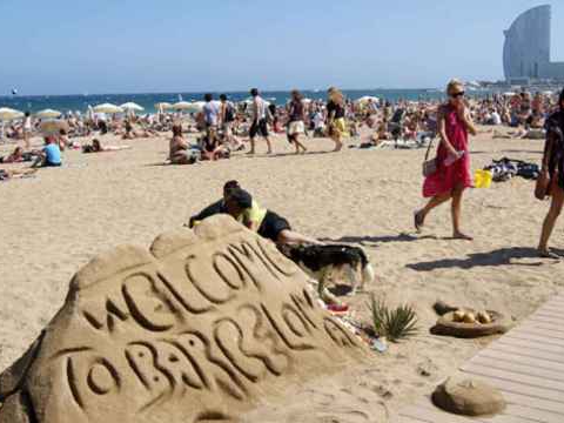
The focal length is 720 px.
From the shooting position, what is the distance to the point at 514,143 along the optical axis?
62.6 ft

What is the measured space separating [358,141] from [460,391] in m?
18.8

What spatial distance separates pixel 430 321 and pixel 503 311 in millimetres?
571

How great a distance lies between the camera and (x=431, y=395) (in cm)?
369

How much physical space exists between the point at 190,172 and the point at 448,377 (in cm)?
1116

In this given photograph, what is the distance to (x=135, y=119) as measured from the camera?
38695mm

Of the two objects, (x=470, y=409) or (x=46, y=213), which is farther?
(x=46, y=213)

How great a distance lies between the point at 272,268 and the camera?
4262mm

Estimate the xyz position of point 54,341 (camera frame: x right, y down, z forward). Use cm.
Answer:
(-100, 57, 317)

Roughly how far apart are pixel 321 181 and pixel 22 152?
12481 millimetres

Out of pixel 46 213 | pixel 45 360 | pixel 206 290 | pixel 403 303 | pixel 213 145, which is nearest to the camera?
pixel 45 360

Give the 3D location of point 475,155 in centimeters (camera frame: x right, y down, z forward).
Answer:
(435, -125, 1612)

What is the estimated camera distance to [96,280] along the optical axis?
11.2 feet

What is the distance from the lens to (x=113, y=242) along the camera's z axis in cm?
812

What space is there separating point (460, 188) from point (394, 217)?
1883 millimetres

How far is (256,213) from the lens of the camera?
588 cm

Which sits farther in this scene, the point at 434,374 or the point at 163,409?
the point at 434,374

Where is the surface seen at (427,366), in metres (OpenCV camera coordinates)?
(0.86, 0.91, 4.24)

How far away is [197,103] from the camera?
1588 inches

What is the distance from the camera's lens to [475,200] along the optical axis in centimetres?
1028

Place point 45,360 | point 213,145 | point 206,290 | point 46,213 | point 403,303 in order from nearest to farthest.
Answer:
point 45,360, point 206,290, point 403,303, point 46,213, point 213,145

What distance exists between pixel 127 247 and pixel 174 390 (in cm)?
75
